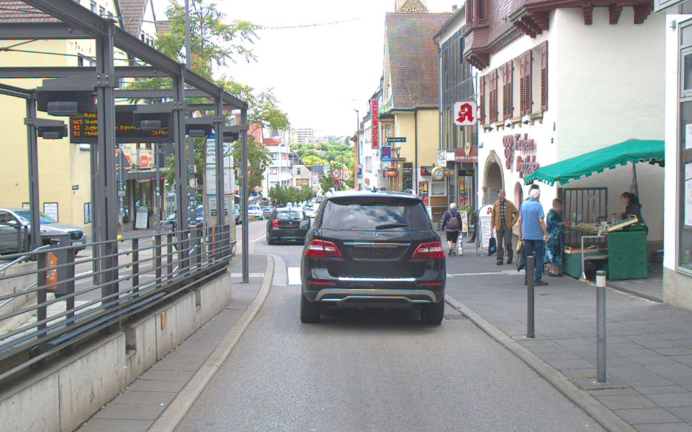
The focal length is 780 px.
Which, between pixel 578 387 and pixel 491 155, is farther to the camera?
pixel 491 155

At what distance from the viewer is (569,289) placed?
13887 mm

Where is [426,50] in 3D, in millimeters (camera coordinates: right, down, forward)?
(5717, -11221, 55350)

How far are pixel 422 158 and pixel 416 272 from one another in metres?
44.0

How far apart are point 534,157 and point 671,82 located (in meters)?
7.71

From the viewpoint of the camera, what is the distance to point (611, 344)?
27.9 feet

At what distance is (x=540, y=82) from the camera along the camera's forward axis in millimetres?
19367

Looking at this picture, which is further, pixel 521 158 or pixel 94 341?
pixel 521 158

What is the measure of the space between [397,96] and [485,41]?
2923cm

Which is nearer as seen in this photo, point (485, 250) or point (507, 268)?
point (507, 268)

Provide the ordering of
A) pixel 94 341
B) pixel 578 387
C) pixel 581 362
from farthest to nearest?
pixel 581 362 → pixel 578 387 → pixel 94 341

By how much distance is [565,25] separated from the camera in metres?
17.2

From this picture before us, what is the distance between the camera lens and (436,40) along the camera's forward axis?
183 feet

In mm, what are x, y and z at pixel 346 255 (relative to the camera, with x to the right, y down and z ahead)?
(0, 457, 9591)

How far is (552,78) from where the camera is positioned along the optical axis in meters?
17.7

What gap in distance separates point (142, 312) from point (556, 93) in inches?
504

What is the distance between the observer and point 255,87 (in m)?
17.7

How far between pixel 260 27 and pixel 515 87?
7.09 m

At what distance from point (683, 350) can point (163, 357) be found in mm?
5200

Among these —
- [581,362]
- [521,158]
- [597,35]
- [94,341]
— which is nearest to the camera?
[94,341]

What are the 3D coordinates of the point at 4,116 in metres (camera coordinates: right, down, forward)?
(-14.76, -4.09, 33.80)

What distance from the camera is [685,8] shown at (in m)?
10.8

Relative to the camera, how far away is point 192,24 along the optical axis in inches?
778
